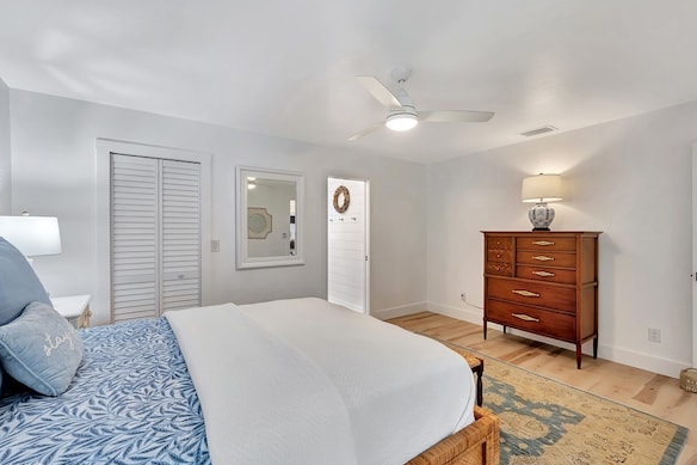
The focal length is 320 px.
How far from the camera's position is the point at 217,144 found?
131 inches

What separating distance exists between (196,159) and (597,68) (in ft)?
11.1

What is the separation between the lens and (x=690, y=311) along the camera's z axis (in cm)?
277

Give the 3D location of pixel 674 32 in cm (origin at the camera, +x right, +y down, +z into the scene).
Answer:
(180, -110, 178)

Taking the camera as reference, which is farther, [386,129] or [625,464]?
[386,129]

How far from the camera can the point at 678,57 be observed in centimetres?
204

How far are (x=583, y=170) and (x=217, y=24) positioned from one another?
3669 millimetres

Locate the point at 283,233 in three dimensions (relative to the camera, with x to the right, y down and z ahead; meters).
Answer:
(-0.77, 0.01, 3.78)

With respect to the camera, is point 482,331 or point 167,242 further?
point 482,331

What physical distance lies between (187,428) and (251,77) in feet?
7.09

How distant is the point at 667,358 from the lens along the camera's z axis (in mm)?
2884

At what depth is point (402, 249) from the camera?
4.89m

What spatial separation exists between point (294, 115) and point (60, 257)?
233 cm

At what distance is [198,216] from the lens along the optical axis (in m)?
3.25

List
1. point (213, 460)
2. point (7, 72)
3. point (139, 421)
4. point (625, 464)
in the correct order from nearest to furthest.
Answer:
point (213, 460) → point (139, 421) → point (625, 464) → point (7, 72)

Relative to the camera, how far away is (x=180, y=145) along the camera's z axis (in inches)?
123

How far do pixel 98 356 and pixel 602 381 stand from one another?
3.62 meters

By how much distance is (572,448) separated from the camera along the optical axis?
1918 mm

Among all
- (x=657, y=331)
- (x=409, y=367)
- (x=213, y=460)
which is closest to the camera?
(x=213, y=460)

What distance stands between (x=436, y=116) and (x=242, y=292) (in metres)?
2.62

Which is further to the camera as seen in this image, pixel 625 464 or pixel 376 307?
pixel 376 307

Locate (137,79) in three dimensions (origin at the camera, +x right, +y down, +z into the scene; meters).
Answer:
(-1.54, -1.11, 2.31)

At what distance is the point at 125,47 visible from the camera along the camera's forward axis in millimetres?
1891
